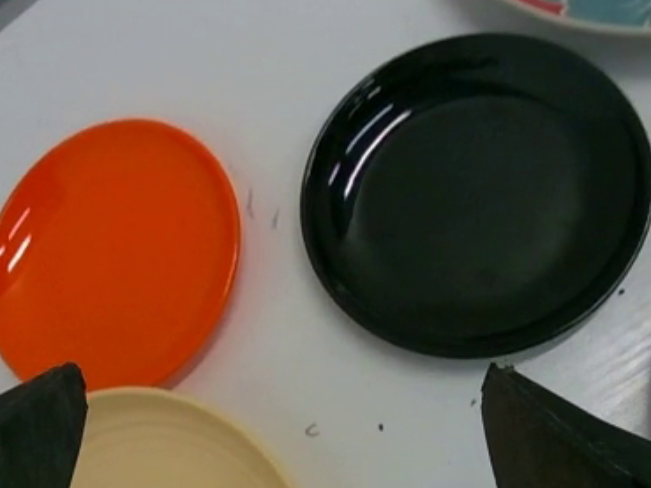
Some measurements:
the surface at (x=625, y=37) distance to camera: 0.323 meters
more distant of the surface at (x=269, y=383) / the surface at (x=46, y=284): the surface at (x=46, y=284)
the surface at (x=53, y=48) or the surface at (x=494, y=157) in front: the surface at (x=494, y=157)
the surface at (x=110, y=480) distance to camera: 0.325 meters
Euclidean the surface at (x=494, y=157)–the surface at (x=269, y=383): 0.146 meters
